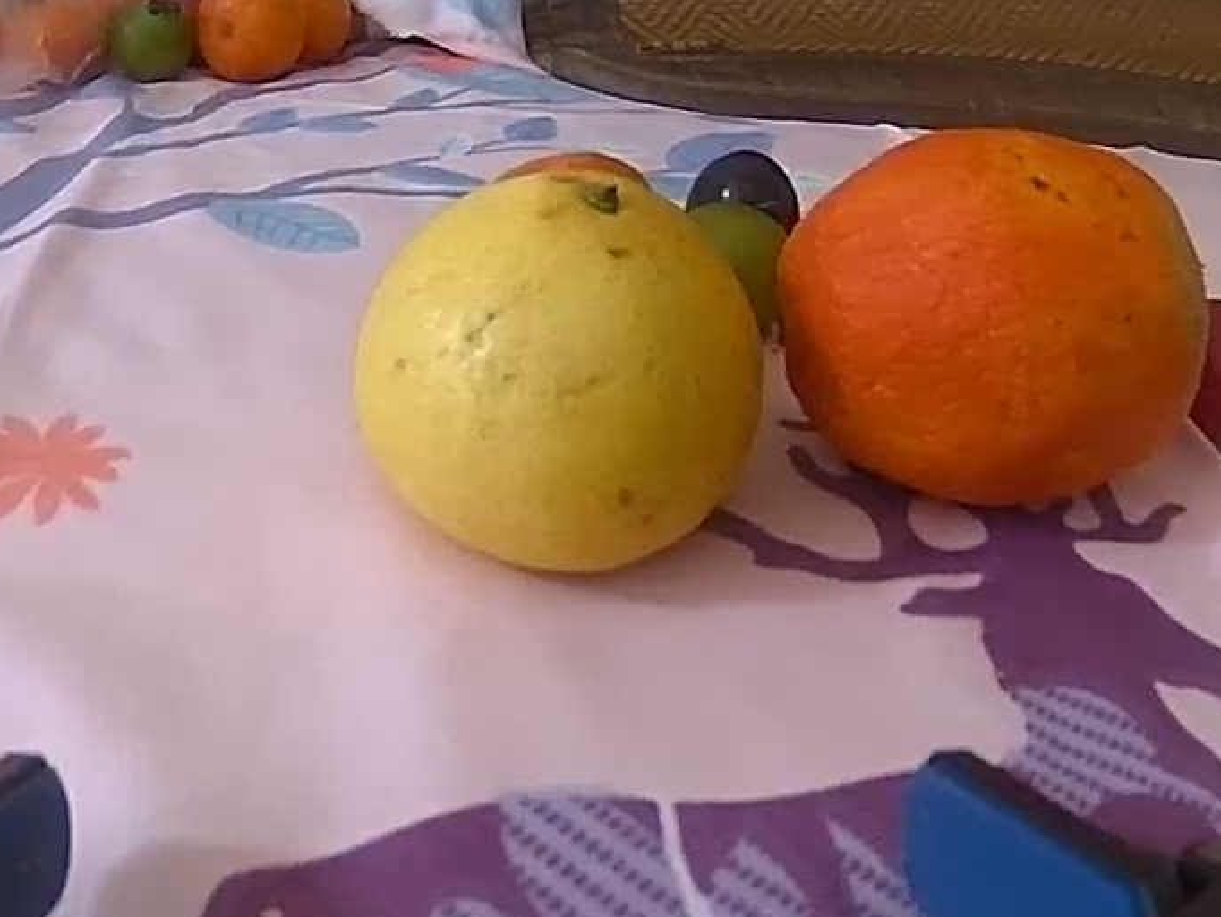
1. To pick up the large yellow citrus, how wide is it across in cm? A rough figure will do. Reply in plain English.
6 cm wide.
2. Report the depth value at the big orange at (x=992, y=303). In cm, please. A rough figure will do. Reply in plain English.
About 19 cm from the camera.
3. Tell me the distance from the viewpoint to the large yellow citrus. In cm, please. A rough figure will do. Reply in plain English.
Its depth is about 19 cm.
